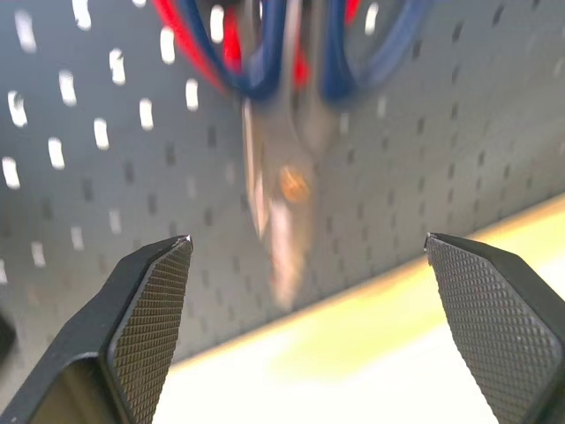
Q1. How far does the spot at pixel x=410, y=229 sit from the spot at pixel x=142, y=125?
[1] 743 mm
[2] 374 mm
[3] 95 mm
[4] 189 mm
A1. 4

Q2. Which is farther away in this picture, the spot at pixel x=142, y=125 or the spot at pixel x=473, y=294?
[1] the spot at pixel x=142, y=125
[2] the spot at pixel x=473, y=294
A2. 1

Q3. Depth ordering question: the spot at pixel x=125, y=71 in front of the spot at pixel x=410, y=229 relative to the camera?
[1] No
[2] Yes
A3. 2

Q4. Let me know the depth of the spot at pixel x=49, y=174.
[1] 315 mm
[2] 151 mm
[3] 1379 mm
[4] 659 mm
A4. 2

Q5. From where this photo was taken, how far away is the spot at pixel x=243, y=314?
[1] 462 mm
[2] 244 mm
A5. 2

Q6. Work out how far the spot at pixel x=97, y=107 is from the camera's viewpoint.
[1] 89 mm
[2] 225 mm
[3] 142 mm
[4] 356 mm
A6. 3

